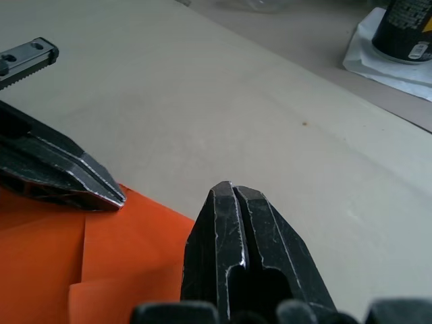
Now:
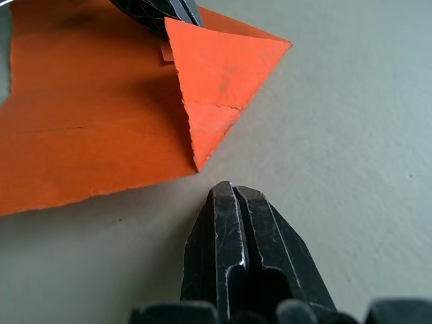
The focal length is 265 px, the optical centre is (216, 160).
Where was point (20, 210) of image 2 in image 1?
out of view
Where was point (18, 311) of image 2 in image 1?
out of view
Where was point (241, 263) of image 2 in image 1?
on the gripper
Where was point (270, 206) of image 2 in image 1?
on the gripper
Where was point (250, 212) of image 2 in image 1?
on the gripper
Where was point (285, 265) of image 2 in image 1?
on the gripper
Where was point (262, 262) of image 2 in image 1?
on the gripper
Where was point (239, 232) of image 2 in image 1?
on the gripper
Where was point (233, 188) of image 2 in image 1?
on the gripper
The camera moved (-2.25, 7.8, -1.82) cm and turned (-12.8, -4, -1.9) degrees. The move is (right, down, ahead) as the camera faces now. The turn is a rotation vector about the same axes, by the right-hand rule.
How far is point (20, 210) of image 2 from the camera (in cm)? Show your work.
Same point in image 1: out of view, so can't triangulate
Depth ≈ 8.9 cm
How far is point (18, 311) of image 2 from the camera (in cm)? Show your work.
Same point in image 1: out of view, so can't triangulate
Depth ≈ 8.6 cm
